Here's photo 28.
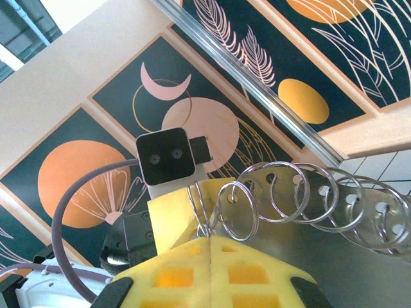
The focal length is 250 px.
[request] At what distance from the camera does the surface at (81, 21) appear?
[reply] It's about 80.6 centimetres away.
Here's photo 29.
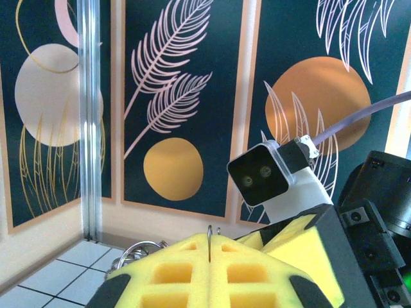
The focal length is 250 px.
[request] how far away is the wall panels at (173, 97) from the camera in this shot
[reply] Maybe 67.3 centimetres.
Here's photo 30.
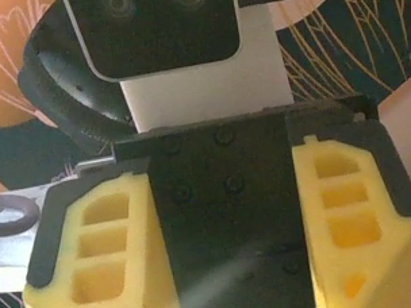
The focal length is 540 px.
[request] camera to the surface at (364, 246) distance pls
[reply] I'd say 10.6 centimetres.
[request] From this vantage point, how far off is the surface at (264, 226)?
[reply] Somewhere near 16.5 centimetres.
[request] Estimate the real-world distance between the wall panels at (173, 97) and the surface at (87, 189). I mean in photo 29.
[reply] 38.0 centimetres
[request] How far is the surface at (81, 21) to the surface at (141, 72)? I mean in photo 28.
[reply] About 25.1 centimetres, straight-line.
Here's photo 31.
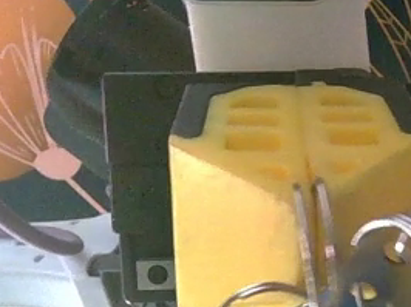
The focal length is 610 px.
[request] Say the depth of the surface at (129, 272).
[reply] 18.4 centimetres or so.
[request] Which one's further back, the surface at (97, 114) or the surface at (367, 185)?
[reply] Looks like the surface at (97, 114).
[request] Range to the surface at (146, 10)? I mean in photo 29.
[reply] Estimated at 64.9 centimetres.
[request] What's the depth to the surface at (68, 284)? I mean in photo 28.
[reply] Around 30.5 centimetres.
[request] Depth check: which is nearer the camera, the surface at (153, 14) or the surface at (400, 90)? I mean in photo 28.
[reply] The surface at (400, 90) is closer to the camera.
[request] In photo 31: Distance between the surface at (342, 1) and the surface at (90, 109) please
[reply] That's roughly 11.6 centimetres.
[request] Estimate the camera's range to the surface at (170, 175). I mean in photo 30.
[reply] I'd estimate 16.2 centimetres.
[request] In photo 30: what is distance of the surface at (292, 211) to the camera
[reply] About 16.3 centimetres from the camera.
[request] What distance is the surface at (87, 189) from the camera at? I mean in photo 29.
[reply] 75.7 centimetres or so.
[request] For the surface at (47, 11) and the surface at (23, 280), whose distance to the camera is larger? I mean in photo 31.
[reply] The more distant is the surface at (47, 11).
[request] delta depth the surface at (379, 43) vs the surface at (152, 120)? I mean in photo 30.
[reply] Around 54.7 centimetres, I think.
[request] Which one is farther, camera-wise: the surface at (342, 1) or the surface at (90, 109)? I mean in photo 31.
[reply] The surface at (90, 109) is further away.
